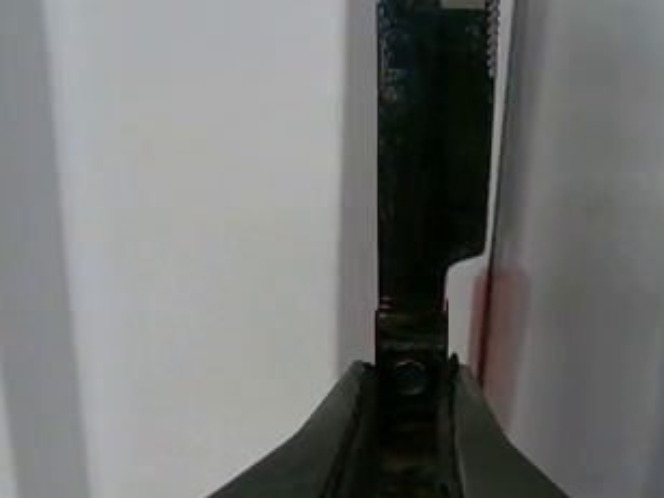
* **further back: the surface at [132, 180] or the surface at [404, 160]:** the surface at [132, 180]
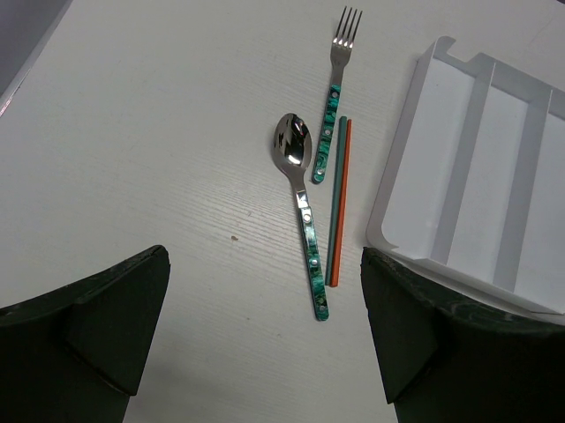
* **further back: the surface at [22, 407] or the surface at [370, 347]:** the surface at [370, 347]
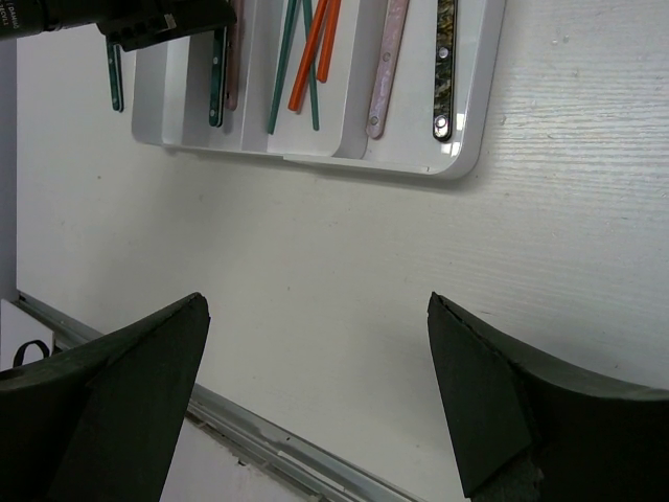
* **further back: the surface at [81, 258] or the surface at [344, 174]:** the surface at [81, 258]
